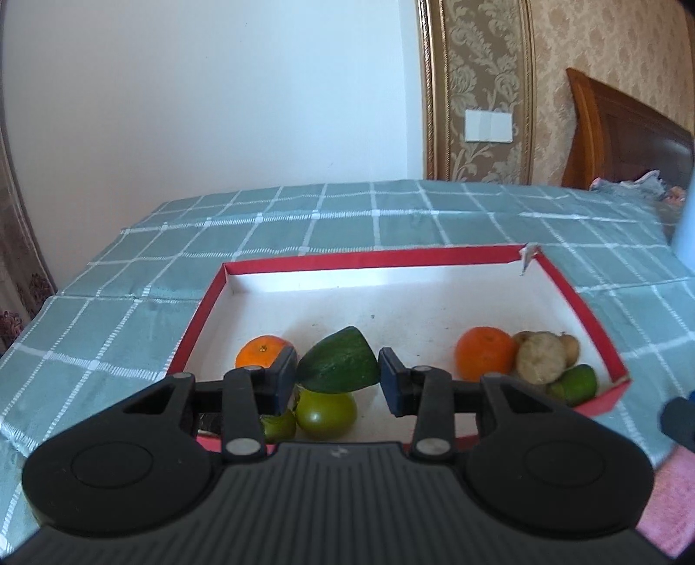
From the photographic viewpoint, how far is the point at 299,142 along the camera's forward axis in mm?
787

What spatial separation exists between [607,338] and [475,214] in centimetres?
31.4

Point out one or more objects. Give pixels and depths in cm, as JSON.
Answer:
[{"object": "green tomato", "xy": [326, 411], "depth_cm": 16.7}, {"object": "red box", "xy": [604, 343], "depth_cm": 17.9}]

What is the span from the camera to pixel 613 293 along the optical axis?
26.8cm

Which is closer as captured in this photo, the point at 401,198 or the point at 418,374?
the point at 418,374

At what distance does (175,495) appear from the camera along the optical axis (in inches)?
1.65

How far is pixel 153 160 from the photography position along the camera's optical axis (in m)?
0.714

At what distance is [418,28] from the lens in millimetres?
605

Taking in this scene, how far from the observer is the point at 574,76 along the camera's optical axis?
2.432 feet

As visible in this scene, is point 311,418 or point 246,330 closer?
point 311,418

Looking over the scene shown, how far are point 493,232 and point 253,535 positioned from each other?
0.442 m

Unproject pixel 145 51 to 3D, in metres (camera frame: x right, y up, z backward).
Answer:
(-0.491, 0.568, -0.563)

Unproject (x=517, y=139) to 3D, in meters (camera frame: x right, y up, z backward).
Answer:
(0.539, 0.411, -0.810)

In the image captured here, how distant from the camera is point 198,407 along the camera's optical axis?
0.284ft

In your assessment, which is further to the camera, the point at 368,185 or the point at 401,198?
the point at 368,185

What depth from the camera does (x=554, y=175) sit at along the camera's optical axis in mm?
961

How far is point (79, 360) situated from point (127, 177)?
26.29 inches

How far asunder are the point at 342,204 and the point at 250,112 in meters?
0.422
